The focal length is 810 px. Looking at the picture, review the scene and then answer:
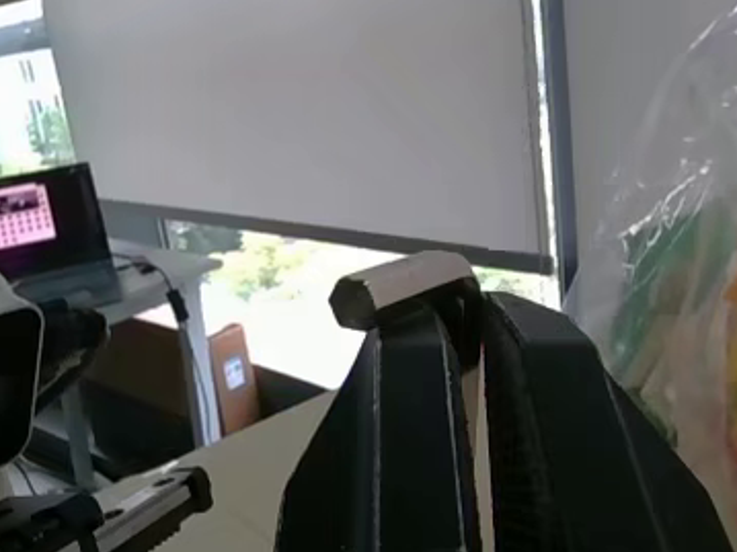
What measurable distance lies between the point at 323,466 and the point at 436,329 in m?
0.024

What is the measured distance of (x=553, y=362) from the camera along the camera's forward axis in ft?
0.257

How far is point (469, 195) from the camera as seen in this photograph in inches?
38.38

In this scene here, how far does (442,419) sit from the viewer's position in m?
0.070

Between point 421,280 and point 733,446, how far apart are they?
0.407m

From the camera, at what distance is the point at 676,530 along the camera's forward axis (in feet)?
0.207

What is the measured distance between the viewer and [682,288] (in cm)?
47.8

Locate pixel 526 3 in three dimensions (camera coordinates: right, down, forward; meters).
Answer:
(0.165, -0.287, 0.858)

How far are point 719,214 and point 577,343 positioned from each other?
16.46 inches

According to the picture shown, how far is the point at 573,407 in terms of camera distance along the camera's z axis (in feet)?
0.237

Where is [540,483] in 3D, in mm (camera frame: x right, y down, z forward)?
(14, 17, 66)

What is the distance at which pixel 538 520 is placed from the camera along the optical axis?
0.211 ft

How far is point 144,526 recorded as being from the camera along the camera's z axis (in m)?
0.192

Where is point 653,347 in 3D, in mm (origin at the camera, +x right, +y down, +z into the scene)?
(179, 45, 515)

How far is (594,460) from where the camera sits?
0.220 ft

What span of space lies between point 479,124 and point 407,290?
86.6 centimetres
